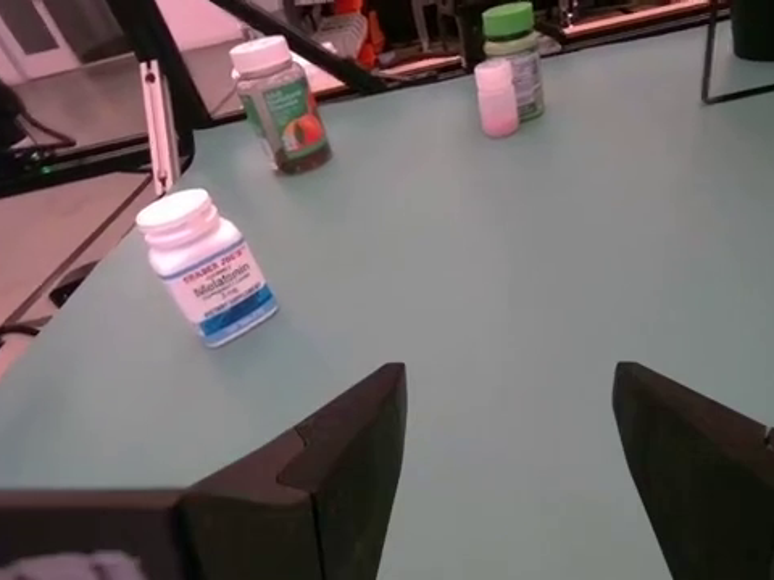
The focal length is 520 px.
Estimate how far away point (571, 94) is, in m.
0.53
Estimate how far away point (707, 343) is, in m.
0.24
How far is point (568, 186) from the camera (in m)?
0.39
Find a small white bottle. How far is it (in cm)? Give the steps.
Position in the image: (200, 256)
Opposite edges: (162, 198), (248, 329)
Span in pixels = √((248 − 162)² + (329 − 198)²) = 157 px
True span ≈ 8.7 cm
Distance from the camera = focal length × true span ÷ span in pixels = 520 × 8.7 ÷ 157 = 28.8 cm
